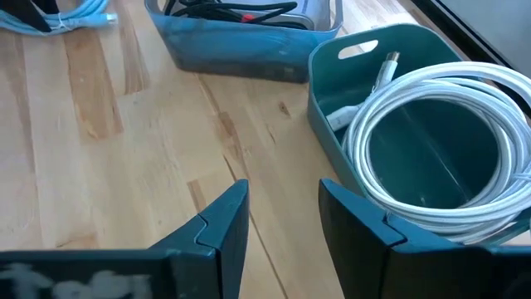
Q: quick check: the teal plastic bin seen at (x=357, y=50) left or right of the tool tip
Answer in JSON.
A: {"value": "right"}
Q: Along the approach direction, how far is the teal plastic bin seen at (x=357, y=50) past the fingertips? [inches] Answer in JSON.
A: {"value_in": 8.0}
